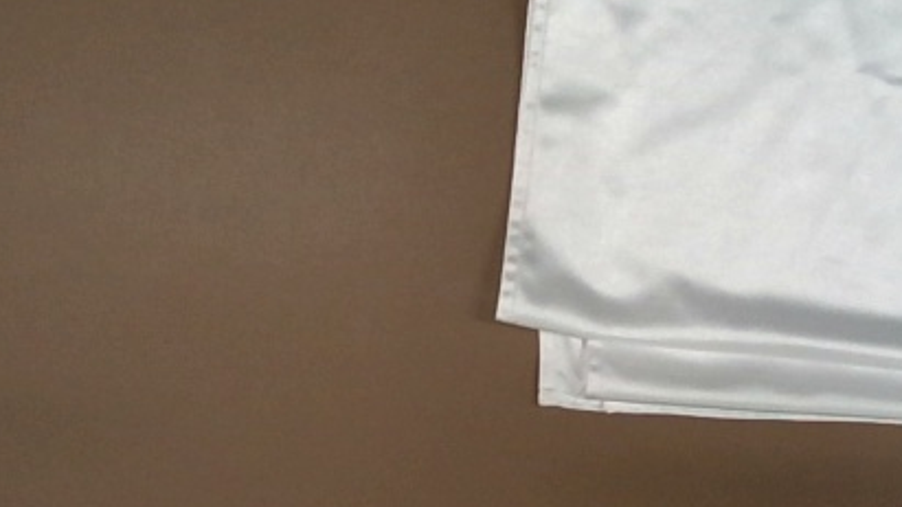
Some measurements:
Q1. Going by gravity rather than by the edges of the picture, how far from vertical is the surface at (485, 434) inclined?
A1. 90 degrees

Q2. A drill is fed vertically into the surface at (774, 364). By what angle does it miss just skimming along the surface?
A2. 89 degrees

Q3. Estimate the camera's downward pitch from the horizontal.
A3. 86 degrees

